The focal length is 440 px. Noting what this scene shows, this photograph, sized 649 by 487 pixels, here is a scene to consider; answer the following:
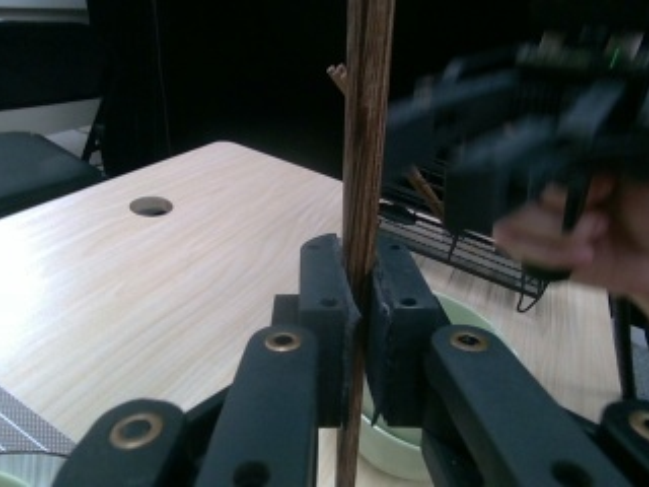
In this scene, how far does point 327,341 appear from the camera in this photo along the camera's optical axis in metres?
0.076

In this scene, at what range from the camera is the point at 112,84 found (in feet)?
3.241

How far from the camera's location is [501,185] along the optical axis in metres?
0.126

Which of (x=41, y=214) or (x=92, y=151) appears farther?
(x=92, y=151)

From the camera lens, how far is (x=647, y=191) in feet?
0.655

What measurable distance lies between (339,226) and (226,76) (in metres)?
0.972

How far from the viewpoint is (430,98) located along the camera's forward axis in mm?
184

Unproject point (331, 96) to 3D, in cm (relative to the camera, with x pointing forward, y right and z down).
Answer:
(116.4, 1.8, -39.0)

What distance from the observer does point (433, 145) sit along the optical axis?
0.182 m

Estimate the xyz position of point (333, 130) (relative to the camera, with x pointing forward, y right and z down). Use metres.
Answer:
(1.201, 0.024, -0.308)

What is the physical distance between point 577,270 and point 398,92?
929mm

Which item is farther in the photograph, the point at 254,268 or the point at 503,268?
the point at 503,268

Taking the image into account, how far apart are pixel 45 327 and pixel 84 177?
0.788 m

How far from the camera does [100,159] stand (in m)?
1.127

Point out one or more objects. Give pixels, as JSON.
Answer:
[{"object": "brown chopstick", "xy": [368, 143]}]

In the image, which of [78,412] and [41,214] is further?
[41,214]

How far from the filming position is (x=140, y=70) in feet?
4.489

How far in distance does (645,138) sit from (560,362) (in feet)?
1.073
